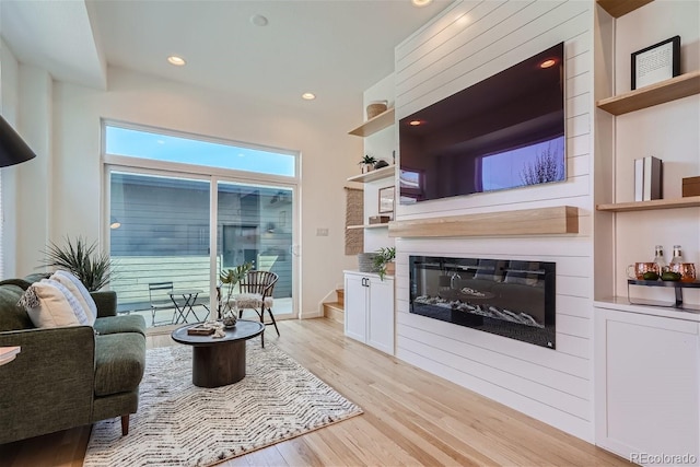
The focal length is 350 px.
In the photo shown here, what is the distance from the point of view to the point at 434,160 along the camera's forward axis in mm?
3053

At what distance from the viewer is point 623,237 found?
2.11 metres

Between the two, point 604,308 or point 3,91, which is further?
point 3,91

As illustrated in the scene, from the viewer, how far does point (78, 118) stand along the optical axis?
3.92 m

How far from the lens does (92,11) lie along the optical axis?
284 cm

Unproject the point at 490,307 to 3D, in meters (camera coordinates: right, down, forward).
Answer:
(1.04, 0.55, 2.56)

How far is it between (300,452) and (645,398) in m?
1.84

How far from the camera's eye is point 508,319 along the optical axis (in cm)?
244

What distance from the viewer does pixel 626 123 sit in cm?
212

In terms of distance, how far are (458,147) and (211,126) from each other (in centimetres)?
340

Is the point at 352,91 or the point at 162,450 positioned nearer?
the point at 162,450

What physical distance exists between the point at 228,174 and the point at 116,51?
69.8 inches

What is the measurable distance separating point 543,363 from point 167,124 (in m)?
4.73

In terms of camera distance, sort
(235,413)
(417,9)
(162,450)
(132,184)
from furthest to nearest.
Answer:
(132,184) → (417,9) → (235,413) → (162,450)

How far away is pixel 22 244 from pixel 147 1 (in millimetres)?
2685

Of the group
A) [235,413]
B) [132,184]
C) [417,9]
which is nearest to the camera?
[235,413]

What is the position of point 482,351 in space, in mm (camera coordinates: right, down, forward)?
(1018, 905, 2656)

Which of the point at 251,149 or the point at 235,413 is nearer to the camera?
the point at 235,413

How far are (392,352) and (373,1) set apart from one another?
10.6 ft

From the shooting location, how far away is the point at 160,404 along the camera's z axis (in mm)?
2459

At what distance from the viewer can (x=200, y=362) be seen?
275 cm

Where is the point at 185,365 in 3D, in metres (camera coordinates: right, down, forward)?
(-1.53, 1.23, 3.22)

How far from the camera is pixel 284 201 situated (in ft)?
17.5
